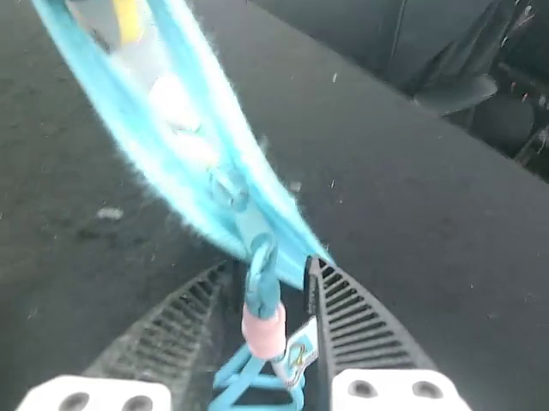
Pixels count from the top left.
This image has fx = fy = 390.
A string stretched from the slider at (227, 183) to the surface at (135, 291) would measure 5.3 inches.
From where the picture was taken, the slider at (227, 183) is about 5.5 inches away.
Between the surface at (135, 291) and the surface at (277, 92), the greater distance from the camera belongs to the surface at (277, 92).
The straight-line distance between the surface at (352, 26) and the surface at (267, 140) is 15.1 inches.
